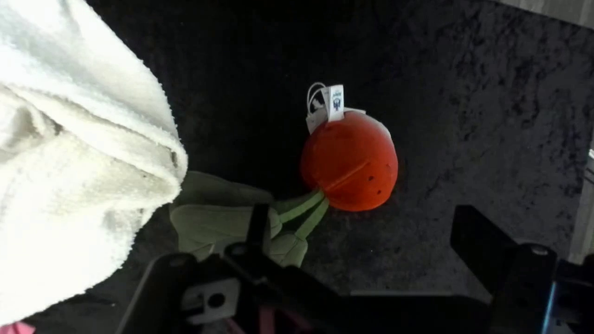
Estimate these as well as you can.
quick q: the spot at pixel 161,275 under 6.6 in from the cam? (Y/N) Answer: Y
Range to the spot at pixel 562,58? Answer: 376 mm
